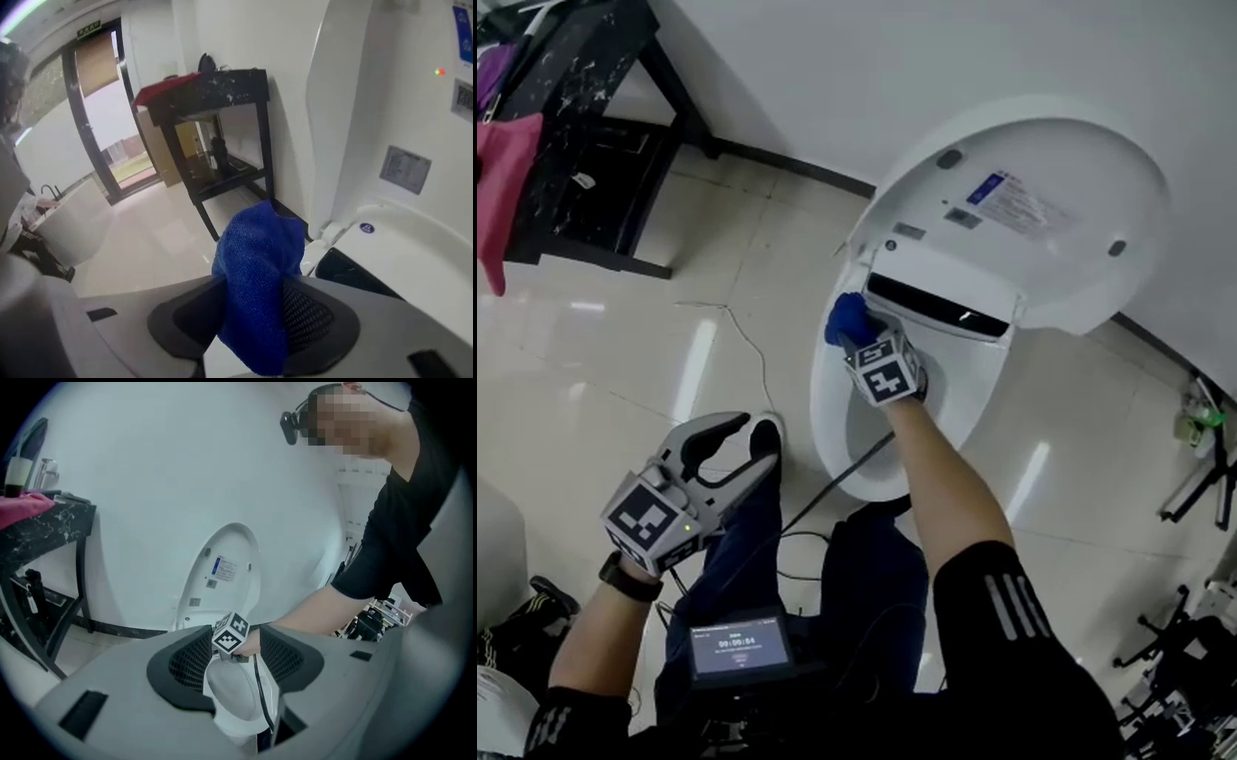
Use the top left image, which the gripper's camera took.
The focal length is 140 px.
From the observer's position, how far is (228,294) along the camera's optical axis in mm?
86

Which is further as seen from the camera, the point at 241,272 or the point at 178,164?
the point at 178,164

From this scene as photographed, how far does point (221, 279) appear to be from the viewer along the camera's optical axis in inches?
3.49

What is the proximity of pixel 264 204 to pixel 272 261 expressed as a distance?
0.05 m

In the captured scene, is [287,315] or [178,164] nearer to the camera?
[287,315]

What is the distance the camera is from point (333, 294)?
47 millimetres

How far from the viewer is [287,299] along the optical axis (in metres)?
0.08

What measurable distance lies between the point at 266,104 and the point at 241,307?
0.79 meters

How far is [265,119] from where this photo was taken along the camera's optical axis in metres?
0.68

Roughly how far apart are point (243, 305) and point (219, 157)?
2.892 ft

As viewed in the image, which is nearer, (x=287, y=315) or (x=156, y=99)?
(x=287, y=315)

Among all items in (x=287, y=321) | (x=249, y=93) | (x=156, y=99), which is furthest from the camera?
(x=249, y=93)

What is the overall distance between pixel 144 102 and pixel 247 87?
0.43m

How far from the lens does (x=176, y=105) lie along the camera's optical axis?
486 mm

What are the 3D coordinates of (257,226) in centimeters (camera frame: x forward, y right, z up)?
(10.4, 1.6, -3.0)

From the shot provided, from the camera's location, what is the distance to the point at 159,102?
1.497 feet

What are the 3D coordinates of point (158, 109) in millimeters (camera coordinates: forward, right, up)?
(468, -305, 306)

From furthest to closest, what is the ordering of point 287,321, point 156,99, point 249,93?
point 249,93, point 156,99, point 287,321

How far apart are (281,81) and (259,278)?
0.72 metres

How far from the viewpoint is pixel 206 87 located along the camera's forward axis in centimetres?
49.4

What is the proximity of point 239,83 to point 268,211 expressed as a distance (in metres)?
0.64

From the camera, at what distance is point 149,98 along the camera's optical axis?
1.421 feet

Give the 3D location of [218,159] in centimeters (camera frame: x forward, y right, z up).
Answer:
(90.4, -12.1, 19.4)
